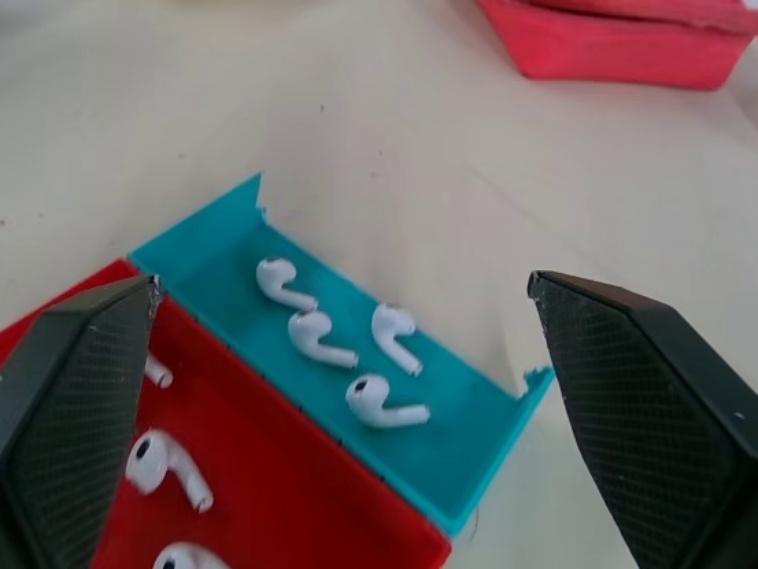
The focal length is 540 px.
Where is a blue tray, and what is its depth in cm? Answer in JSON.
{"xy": [222, 248], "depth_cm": 24.4}
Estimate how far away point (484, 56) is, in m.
0.42
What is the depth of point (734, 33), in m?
0.42
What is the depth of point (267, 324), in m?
0.22
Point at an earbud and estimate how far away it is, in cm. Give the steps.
Location: (368, 392)
Edge pixels: (351, 385), (409, 424)
Size in the image = √((409 − 351)² + (424 − 385)²) = 70 px
Physical size ≈ 2.4 cm
Distance from the camera = focal length × physical size ÷ size in the image = 540 × 2.4 ÷ 70 = 18.5 cm
